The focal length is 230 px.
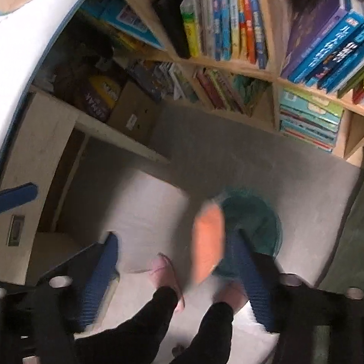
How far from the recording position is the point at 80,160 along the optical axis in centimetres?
119.1

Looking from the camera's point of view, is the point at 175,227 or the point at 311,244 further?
the point at 175,227

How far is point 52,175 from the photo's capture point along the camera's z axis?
448mm

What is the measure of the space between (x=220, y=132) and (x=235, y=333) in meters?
0.84

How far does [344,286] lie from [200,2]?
30.08 inches

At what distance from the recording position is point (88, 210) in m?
1.11

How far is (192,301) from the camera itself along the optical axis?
87.2cm

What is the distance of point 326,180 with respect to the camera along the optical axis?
762mm

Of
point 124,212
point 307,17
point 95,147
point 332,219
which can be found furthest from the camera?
point 95,147

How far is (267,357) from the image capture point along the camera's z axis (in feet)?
2.33

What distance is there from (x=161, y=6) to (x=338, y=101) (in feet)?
1.53

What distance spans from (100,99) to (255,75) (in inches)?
20.56

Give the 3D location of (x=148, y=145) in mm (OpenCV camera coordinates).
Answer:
(-153, -169, 1055)

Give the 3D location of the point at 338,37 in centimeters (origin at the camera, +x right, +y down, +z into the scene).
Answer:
(27.2, -24.4, 27.3)

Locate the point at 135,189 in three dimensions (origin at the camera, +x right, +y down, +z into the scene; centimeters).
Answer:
(-20.7, 3.3, 104.0)

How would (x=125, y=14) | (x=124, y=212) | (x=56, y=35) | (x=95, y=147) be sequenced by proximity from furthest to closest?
(x=95, y=147) > (x=124, y=212) > (x=125, y=14) > (x=56, y=35)

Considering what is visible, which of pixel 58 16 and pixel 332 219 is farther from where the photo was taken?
pixel 332 219

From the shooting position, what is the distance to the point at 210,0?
1.152ft

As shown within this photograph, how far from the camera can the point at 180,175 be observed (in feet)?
3.22

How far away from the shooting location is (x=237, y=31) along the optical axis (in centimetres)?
43.6

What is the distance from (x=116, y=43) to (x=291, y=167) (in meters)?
0.78

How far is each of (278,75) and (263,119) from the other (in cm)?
38.4

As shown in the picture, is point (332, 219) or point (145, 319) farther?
point (332, 219)
